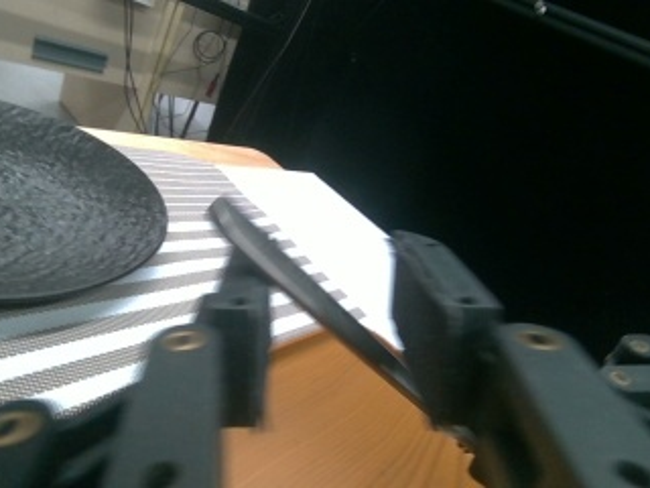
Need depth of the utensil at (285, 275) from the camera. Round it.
around 9 cm
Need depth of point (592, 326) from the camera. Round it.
around 103 cm
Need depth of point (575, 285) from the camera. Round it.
around 106 cm
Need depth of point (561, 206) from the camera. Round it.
around 106 cm
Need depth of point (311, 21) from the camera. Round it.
around 132 cm
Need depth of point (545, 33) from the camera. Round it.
around 106 cm
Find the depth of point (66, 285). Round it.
around 20 cm
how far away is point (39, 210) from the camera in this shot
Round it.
around 25 cm
